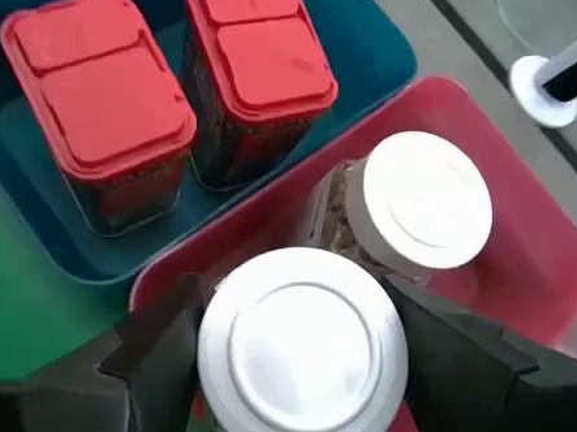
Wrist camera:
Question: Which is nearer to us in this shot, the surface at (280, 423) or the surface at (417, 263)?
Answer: the surface at (280, 423)

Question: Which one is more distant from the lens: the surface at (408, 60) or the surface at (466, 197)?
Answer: the surface at (408, 60)

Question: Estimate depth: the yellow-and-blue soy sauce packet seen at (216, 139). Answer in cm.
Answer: not visible

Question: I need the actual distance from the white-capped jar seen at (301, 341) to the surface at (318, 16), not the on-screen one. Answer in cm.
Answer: 19.6 centimetres

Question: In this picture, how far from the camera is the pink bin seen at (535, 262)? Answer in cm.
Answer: 20.9 centimetres

